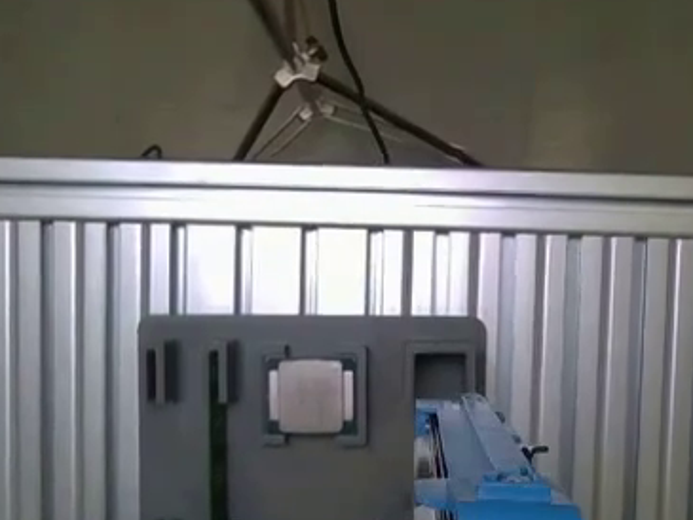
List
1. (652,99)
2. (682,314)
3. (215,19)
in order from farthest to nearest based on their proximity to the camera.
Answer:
(215,19) → (652,99) → (682,314)

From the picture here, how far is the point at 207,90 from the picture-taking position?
4.354 feet

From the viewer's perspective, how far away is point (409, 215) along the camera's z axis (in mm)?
450

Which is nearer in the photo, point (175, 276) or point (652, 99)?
point (175, 276)

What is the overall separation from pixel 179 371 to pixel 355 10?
3.206ft

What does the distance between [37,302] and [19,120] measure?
99.7 centimetres

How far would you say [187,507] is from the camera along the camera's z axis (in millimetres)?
443

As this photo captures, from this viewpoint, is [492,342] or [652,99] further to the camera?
[652,99]

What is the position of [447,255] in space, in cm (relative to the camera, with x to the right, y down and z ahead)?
(6.1, -0.2, 44.7)

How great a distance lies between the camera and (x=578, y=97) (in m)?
1.250

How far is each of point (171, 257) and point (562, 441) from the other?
26.2cm

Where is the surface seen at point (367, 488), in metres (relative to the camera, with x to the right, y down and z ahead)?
(0.013, 0.137, 0.435)

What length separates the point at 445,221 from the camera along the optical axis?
448 millimetres

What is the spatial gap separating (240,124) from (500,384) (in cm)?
96.7

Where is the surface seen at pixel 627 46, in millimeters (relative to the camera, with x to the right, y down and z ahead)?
(474, -358, 1251)

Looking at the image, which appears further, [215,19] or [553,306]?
[215,19]

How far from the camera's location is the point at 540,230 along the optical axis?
44.4 cm

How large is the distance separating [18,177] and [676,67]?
111.2cm

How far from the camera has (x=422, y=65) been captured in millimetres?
1273

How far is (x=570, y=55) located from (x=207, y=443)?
105.0 centimetres

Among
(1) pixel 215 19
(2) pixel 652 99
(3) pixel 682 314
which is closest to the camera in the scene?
(3) pixel 682 314

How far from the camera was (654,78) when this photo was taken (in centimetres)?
124.3

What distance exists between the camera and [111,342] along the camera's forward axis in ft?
1.514
